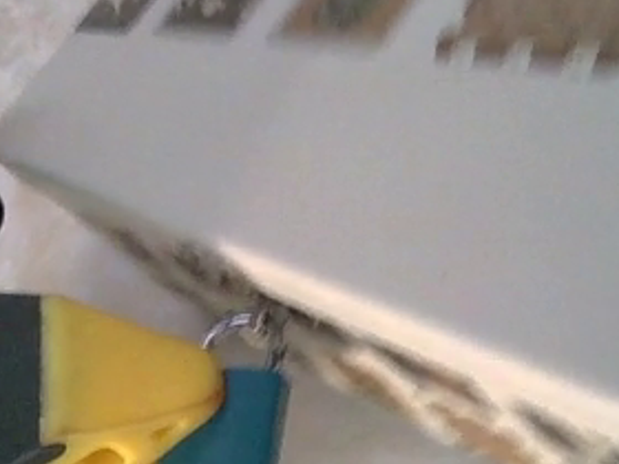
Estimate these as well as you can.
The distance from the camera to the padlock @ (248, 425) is 0.172 metres.
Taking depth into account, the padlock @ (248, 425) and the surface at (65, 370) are 0.038 metres apart.
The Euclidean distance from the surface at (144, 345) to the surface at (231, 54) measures 0.074 metres.
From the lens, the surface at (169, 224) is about 0.183 metres away.
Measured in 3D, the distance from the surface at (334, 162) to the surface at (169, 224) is 0.041 metres.
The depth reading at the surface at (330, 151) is 0.166 metres.
